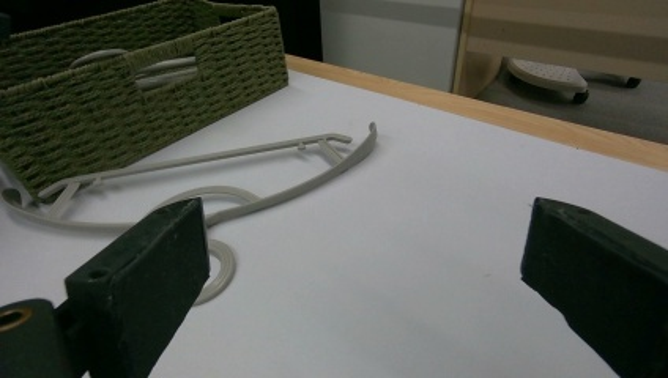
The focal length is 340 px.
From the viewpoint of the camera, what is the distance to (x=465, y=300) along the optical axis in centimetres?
25.1

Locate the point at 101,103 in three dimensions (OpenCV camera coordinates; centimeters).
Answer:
(-25.7, -9.5, 37.7)

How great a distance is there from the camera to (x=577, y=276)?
0.248 feet

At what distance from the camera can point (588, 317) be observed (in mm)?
74

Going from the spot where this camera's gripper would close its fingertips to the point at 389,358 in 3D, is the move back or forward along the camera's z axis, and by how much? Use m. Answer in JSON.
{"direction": "forward", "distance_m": 0.111}

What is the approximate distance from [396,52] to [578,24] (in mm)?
681

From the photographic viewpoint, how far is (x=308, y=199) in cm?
34.9

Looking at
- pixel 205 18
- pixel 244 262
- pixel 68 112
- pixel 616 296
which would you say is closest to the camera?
pixel 616 296

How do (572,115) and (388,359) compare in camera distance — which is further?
(572,115)

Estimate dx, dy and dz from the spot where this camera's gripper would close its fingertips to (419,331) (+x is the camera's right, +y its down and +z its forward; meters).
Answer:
(0.051, 0.092, 0.123)

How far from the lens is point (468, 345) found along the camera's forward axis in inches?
8.88

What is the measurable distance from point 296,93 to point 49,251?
1.215ft

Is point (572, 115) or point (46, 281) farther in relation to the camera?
point (572, 115)

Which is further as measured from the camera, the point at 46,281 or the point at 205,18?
the point at 205,18

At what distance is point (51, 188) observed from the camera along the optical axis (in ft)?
1.199

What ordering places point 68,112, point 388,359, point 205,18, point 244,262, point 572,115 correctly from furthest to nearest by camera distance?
point 572,115, point 205,18, point 68,112, point 244,262, point 388,359

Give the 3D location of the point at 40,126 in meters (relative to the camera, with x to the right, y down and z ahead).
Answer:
(-0.298, -0.063, 0.345)

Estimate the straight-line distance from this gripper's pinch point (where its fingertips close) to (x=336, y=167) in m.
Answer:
0.258

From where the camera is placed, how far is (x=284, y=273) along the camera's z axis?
0.925ft

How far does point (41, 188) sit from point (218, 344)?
0.931 ft

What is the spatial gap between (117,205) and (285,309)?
235 mm

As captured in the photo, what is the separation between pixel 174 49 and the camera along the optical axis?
0.415 metres

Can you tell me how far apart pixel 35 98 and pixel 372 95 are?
0.397 m

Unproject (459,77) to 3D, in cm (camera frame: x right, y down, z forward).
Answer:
(54.0, -47.5, 146.5)

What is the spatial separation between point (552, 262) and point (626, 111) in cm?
191.2

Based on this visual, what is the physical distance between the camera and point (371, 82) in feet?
1.885

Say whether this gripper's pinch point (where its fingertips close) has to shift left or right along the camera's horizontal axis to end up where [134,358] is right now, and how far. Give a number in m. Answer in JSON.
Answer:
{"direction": "left", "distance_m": 0.045}
